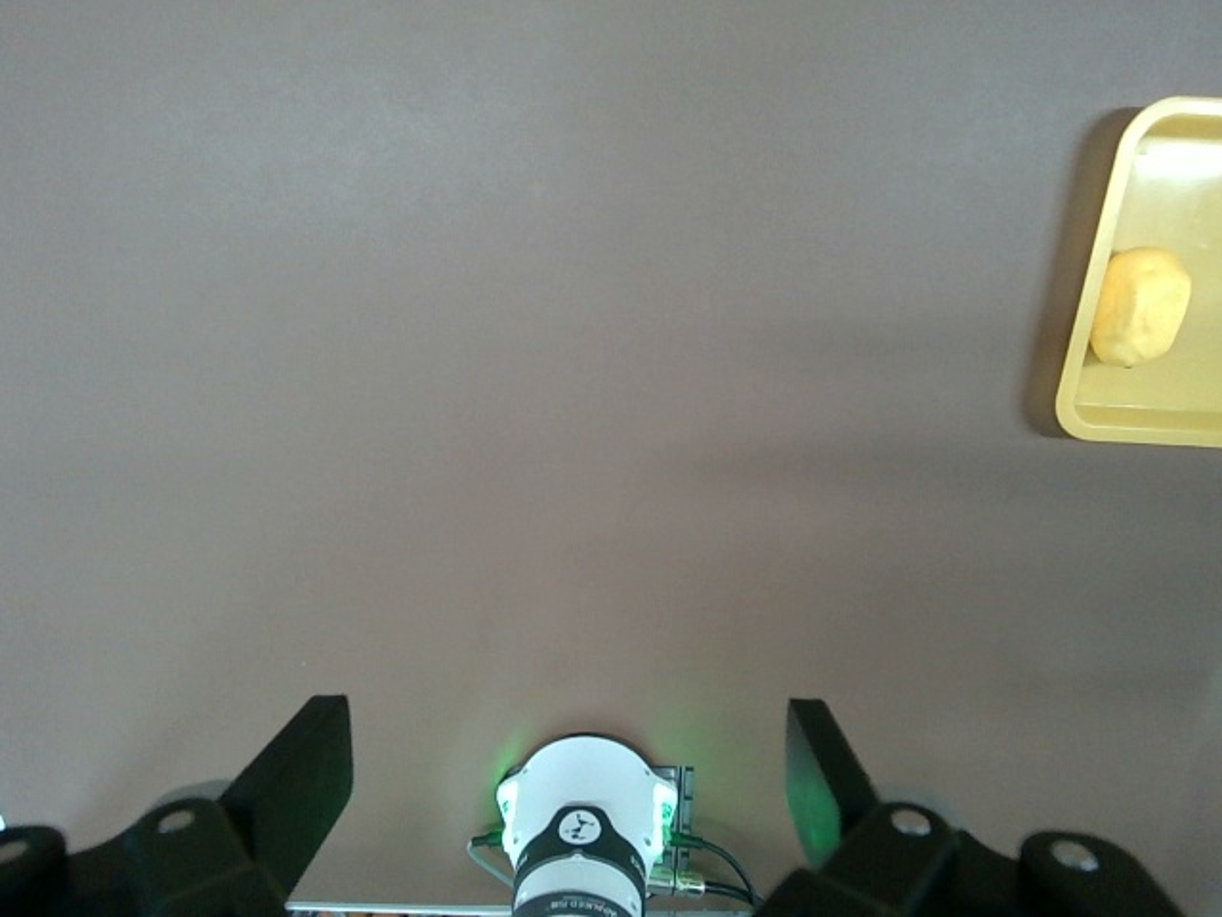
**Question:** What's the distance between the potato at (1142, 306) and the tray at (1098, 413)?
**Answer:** 10.2 cm

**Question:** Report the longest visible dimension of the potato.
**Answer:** 9.2 cm

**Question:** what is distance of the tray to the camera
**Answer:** 63.1 cm

